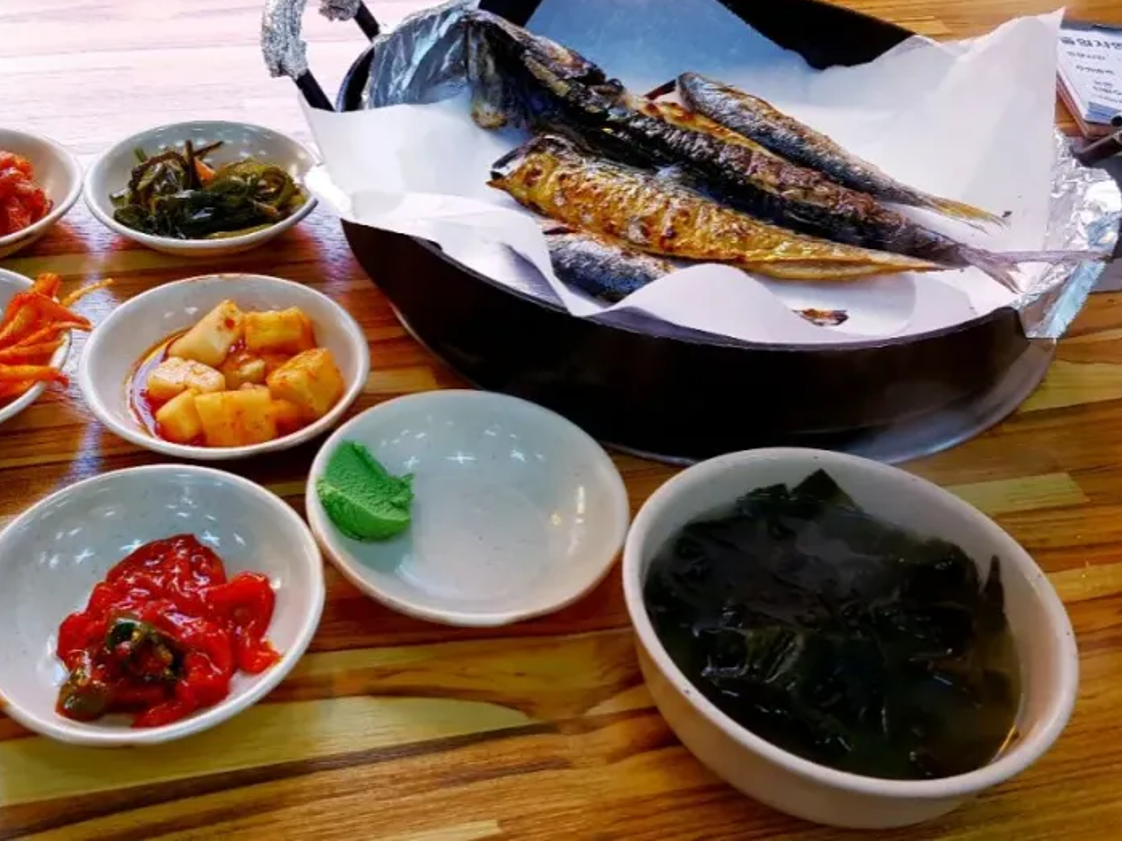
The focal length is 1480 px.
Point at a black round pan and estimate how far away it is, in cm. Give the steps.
Pixel: (688, 364)
Endpoints: (356, 253), (1036, 378)
Span in pixels = sqrt((1036 - 356)^2 + (378 - 253)^2) = 691 px
True span: about 25.1 cm
Distance from the camera = focal length * true span / span in pixels = 1480 * 25.1 / 691 = 53.8 cm
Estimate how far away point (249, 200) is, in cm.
65.9
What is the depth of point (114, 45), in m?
0.799
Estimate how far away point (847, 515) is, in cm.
48.0
